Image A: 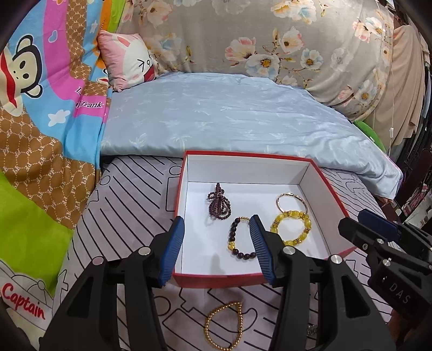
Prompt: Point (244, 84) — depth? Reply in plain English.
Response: The estimated depth of point (244, 84) from the camera is 0.838 metres.

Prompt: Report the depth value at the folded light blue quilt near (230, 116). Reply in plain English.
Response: The folded light blue quilt near (230, 116) has a depth from the camera of 0.445 metres.

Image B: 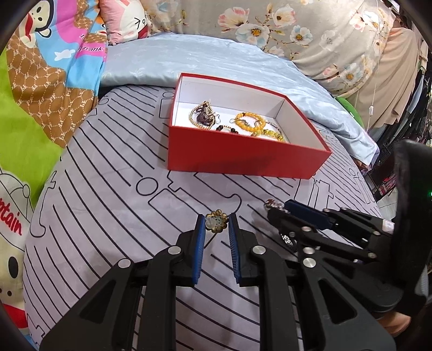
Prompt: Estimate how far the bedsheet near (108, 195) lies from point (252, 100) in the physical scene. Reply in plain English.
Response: The distance separating point (252, 100) and the bedsheet near (108, 195) is roughly 0.312 metres.

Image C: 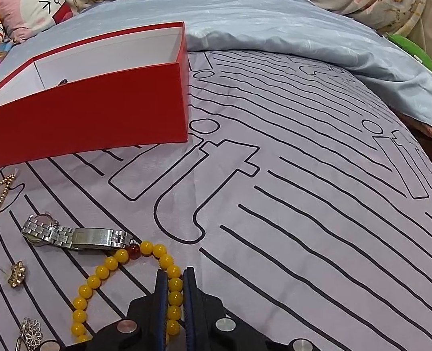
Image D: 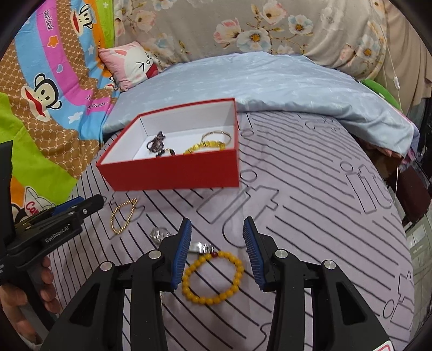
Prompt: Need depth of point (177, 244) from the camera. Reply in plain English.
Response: From the lens, point (177, 244) is about 0.088 metres away.

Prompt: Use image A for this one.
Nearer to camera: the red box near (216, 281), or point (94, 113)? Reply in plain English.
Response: Between the red box near (216, 281) and point (94, 113), the one that comes first in depth is the red box near (216, 281).

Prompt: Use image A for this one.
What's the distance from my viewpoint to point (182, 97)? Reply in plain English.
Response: Relative to the camera, point (182, 97) sits at a depth of 0.530 metres.

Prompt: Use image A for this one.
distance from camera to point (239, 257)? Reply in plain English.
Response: The range from the camera to point (239, 257) is 0.193 metres.

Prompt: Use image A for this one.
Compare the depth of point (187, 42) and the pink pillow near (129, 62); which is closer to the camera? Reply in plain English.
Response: Of point (187, 42) and the pink pillow near (129, 62), the shallower in depth is the pink pillow near (129, 62).

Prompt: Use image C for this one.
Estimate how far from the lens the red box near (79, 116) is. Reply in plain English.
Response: The red box near (79, 116) appears at a camera distance of 0.164 metres.

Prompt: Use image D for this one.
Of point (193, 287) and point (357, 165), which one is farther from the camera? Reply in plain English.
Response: Between point (357, 165) and point (193, 287), the object deeper in the scene is point (357, 165).

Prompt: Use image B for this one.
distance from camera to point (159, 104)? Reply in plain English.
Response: The camera sees point (159, 104) at a depth of 0.285 metres.

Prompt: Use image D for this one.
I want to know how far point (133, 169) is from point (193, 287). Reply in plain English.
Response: The 3D distance between point (133, 169) and point (193, 287) comes to 0.176 metres.

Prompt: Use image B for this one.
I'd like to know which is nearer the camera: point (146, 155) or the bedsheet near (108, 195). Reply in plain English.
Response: Of point (146, 155) and the bedsheet near (108, 195), the camera is closer to the bedsheet near (108, 195).

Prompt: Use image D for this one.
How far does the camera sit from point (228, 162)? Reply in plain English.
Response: The camera is separated from point (228, 162) by 0.201 metres.

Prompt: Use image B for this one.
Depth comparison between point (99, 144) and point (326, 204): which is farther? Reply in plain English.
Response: Of point (99, 144) and point (326, 204), the more remote from the camera is point (326, 204).

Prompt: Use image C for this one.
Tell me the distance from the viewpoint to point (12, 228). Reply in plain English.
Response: The estimated depth of point (12, 228) from the camera is 0.137 metres.

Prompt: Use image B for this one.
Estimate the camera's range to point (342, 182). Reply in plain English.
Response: From the look of it, point (342, 182) is 0.280 metres from the camera.

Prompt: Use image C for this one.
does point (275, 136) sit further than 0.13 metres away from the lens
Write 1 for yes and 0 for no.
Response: 1

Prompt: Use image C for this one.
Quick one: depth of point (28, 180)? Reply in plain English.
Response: The estimated depth of point (28, 180) from the camera is 0.170 metres.

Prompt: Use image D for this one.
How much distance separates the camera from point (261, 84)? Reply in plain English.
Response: The depth of point (261, 84) is 0.457 metres.

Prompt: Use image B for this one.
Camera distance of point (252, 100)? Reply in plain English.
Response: Point (252, 100) has a depth from the camera of 0.320 metres.

